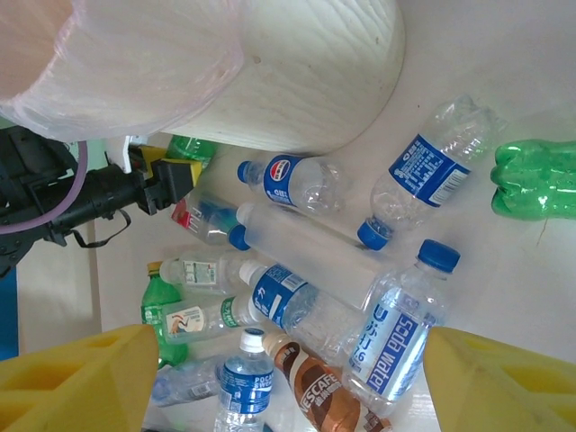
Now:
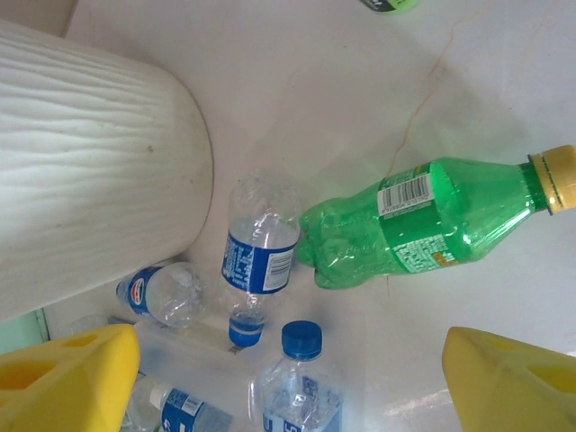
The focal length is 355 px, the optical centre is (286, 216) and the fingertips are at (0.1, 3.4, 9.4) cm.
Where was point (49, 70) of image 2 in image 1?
out of view
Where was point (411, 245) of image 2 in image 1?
out of view
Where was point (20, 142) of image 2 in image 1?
out of view
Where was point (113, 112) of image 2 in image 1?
out of view
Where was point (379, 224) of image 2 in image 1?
out of view
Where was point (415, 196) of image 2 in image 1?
out of view
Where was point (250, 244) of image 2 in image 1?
[444, 153]
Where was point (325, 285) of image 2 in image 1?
[499, 210]
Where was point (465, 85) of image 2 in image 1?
out of view
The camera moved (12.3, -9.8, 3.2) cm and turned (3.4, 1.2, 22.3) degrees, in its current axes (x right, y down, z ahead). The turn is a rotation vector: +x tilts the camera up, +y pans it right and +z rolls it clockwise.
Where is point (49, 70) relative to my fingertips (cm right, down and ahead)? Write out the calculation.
Same point in image 1: out of view, so can't triangulate
Depth: about 23.2 cm
Right of the camera: about -15.7 cm
Down from the camera: about -9.6 cm
From the fingertips = (right, down, depth) - fingertips = (-15.7, -9.6, 23.2) - (0.1, 3.4, 9.4) = (-15.8, -13.0, 13.8) cm
Would closing now pinch that exact spot? no
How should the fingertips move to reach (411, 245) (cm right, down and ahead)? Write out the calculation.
Same point in image 1: out of view, so can't triangulate
Depth: about 18.9 cm
Right of the camera = (x - centre x) * depth / focal length = (411 - 286) * 18.9 / 355 = 6.7 cm
Down from the camera = (y - centre y) * depth / focal length = (245 - 216) * 18.9 / 355 = 1.5 cm
From the fingertips = (right, down, depth) - fingertips = (6.7, 1.5, 18.9) - (0.1, 3.4, 9.4) = (6.6, -1.9, 9.5) cm
Would closing now pinch that exact spot? no
